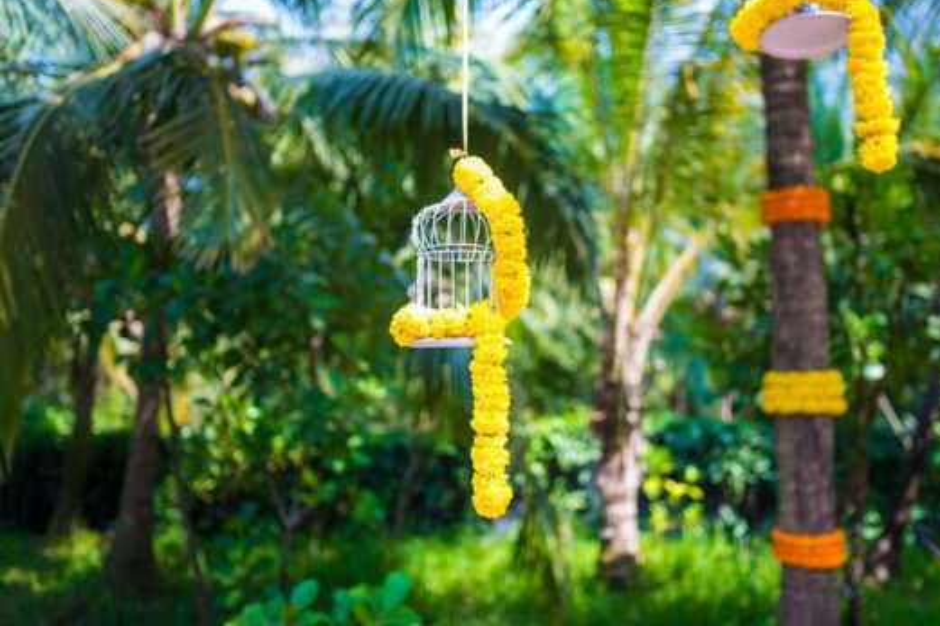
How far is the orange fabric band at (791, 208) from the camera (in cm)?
399.8
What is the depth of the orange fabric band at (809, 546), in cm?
393.8
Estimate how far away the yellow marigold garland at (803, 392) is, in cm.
395.1
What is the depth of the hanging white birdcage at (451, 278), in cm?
240.6
